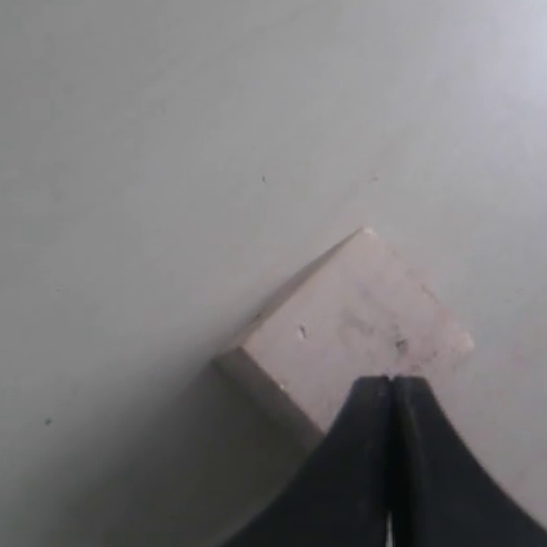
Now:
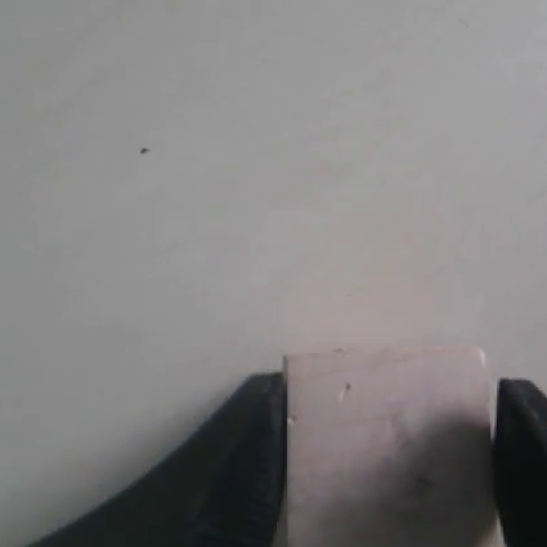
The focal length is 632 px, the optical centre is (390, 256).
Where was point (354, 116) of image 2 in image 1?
[27, 206]
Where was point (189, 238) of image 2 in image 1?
out of view
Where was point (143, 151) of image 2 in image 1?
out of view
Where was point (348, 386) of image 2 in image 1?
moved
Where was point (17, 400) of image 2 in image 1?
out of view
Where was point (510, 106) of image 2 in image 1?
[224, 188]
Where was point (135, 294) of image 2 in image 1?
out of view
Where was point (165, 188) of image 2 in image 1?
out of view
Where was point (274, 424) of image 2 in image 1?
on the gripper
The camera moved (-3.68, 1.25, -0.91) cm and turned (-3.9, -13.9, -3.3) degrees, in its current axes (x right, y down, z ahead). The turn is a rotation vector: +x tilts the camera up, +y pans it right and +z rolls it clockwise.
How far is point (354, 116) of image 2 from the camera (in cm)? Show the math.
In image 1: (27, 206)
Lens distortion: small
Corrected for the turn = (27, 206) rotated by (3.9, 13.9, 3.3) degrees = (211, 154)
Disparity in x = 211 − 354 = -143 px
Pixels from centre = 211 − 390 = -179 px
Depth = (focal length × move right − pixels from centre × move ahead) ÷ disparity = (632 × (-3.68) − (-179) × (-0.91)) ÷ (-143) = (-2325.76 − 162.89) ÷ (-143) = -2488.65 ÷ (-143) = 17.4 cm
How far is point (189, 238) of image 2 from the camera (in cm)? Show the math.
In image 1: out of view, so can't triangulate
Depth by eye ≈ 16.5 cm
